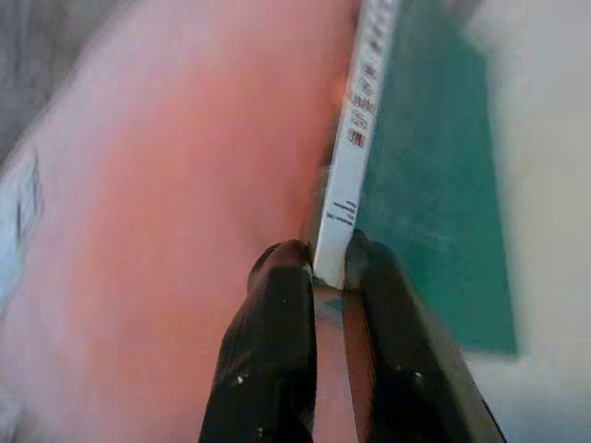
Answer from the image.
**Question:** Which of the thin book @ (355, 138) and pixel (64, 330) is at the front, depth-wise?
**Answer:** The thin book @ (355, 138)

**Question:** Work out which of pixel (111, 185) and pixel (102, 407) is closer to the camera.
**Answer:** Pixel (102, 407)

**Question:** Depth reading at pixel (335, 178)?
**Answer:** 100 mm

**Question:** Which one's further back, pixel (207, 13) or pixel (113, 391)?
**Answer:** Pixel (207, 13)

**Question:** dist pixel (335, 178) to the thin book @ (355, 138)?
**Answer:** 15 mm

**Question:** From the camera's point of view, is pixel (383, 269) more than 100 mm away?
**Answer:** No

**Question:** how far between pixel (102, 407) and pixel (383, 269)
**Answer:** 112 mm

